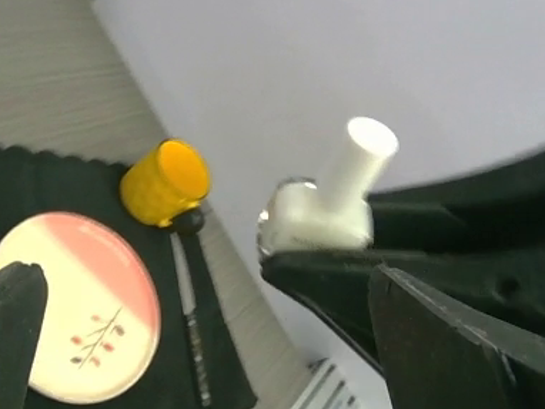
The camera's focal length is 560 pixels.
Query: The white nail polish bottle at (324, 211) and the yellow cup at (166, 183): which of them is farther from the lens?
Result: yellow cup
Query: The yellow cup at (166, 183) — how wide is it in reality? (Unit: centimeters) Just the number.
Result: 11.7
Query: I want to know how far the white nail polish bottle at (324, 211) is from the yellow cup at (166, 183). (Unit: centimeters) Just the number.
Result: 50.5
